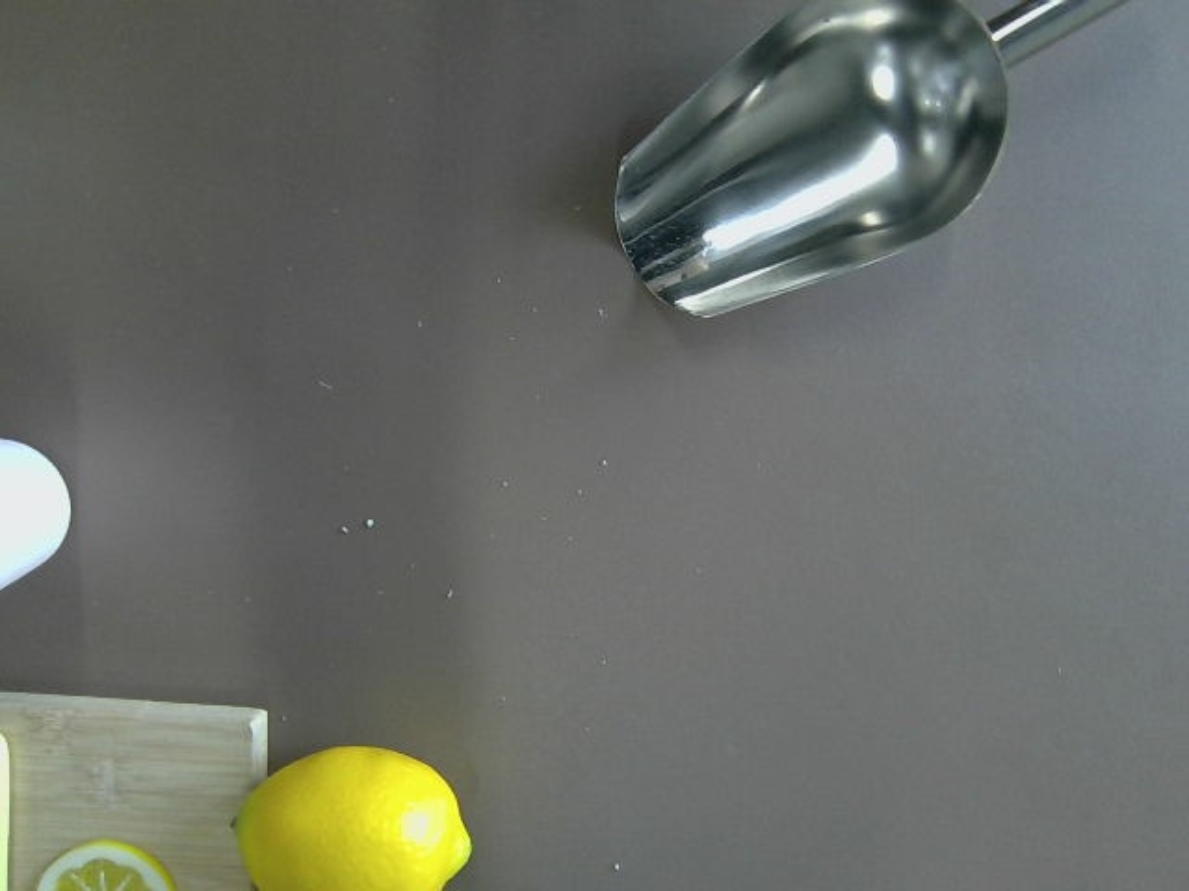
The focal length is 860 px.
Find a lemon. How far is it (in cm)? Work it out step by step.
Location: (355, 821)
Edge pixels: (238, 818), (461, 818)
Size in pixels = 461 − 238 = 223 px
True size ≈ 8.7 cm
Distance = focal length × true size / size in pixels = 860 × 8.7 / 223 = 33.6 cm
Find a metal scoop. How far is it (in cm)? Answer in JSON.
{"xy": [818, 151], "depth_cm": 32.4}
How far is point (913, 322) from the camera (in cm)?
36.0
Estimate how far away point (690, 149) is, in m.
0.33
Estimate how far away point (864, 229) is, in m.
0.33
